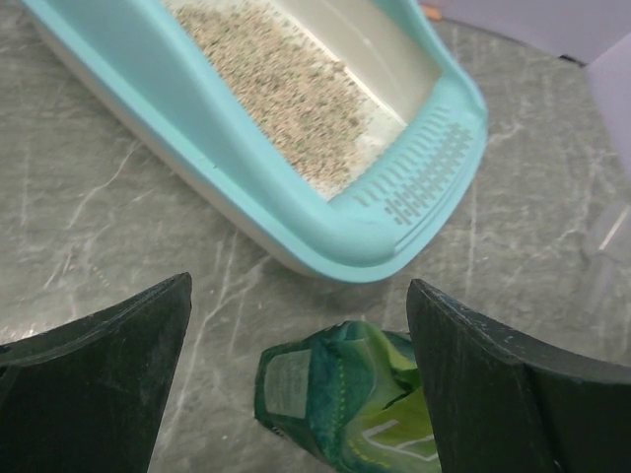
Relative to the gripper, the litter box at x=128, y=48 is on the left.
Lining my fingers up with the green pouch takes a sideways move of 0.022 metres to the right.
The approach depth from the fingertips to the litter box is about 0.201 metres.
